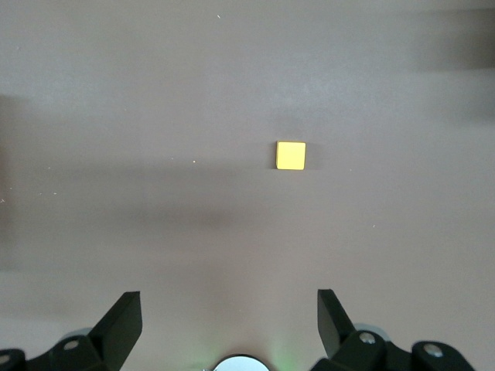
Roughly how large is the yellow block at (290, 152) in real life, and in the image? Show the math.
Actual size ≈ 5.1 cm
Endpoints: (290, 141), (290, 169)
Size in pixels = 169 − 141 = 28 px
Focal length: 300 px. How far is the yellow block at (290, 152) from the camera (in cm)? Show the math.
Depth = focal length × actual size ÷ size in pixels = 300 × 5.1 ÷ 28 = 54.6 cm
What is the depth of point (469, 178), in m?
0.584
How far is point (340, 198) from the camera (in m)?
0.607
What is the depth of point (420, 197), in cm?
59.8
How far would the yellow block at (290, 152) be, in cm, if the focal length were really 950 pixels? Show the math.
Depth = focal length × actual size ÷ size in pixels = 950 × 5.1 ÷ 28 = 173.0 cm
